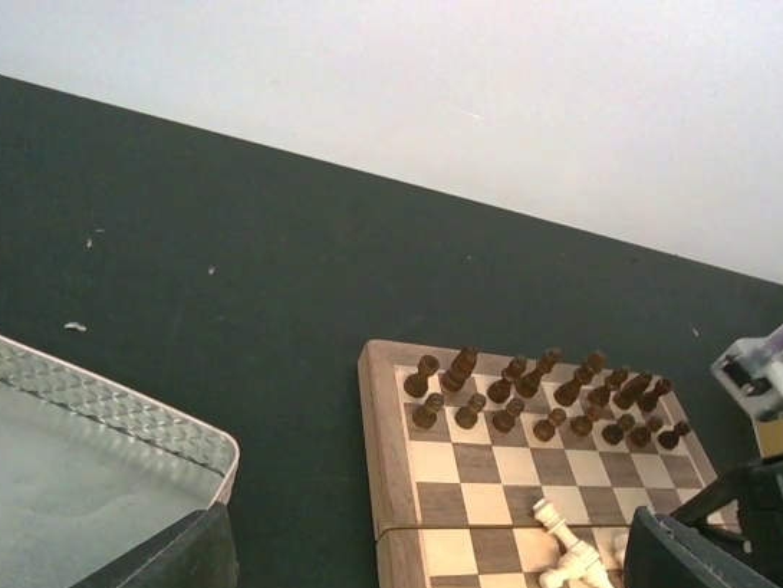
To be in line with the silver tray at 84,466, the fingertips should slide 193 millimeters to the left.
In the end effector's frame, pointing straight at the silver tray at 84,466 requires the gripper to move down.
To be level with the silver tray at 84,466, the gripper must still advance 173 millimeters.
